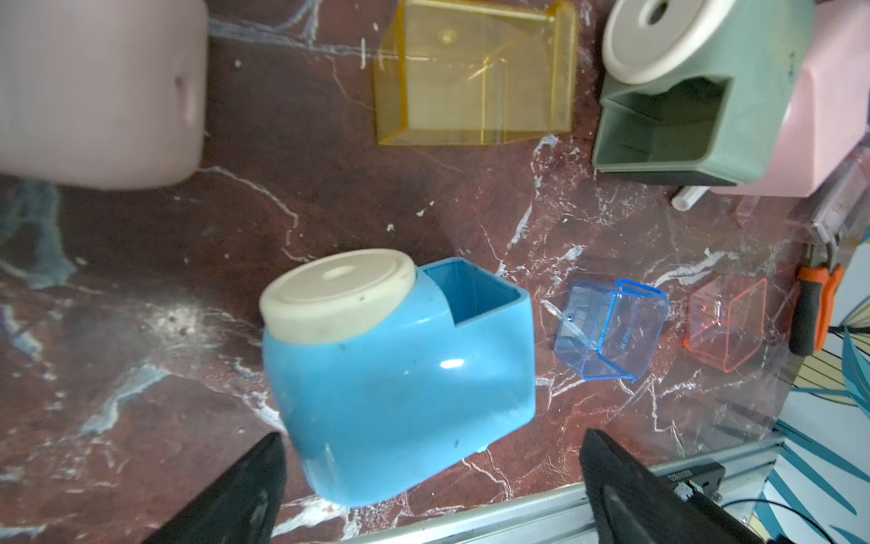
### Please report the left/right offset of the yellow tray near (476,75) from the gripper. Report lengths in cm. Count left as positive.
-1.2

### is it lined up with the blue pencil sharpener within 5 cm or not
Yes.

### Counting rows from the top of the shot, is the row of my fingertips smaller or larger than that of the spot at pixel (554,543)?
Smaller.

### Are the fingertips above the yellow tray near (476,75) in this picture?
No.

